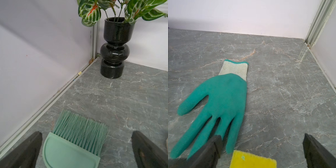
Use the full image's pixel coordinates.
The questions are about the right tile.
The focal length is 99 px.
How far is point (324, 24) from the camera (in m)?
0.40
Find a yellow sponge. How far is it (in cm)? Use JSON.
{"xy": [252, 163], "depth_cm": 14.6}
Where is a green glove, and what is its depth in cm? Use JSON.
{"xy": [223, 103], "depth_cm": 19.0}
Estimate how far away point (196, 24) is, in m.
0.36
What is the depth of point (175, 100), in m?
0.21
